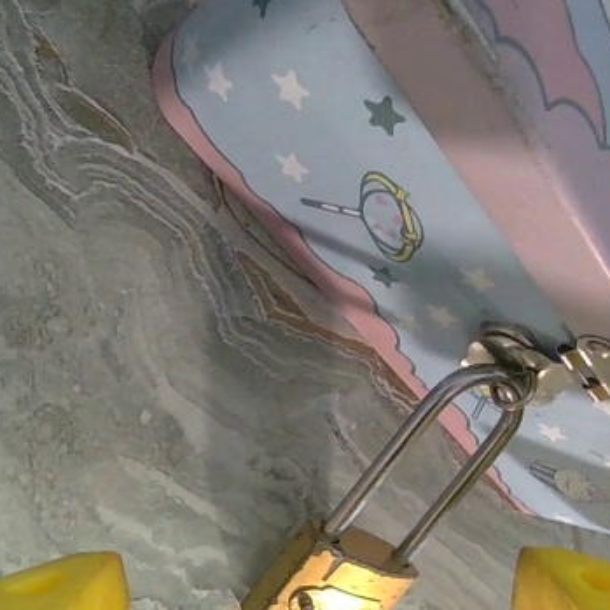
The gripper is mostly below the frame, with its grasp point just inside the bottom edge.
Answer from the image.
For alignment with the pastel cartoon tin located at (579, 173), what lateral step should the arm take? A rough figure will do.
Right by 4cm

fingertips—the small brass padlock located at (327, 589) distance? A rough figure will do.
Approximately 5cm

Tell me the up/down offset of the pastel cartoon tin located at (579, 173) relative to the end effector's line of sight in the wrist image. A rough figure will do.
Up by 5cm

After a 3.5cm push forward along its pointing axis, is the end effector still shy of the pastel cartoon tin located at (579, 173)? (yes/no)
No

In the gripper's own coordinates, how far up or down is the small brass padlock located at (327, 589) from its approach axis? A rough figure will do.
Down by 4cm

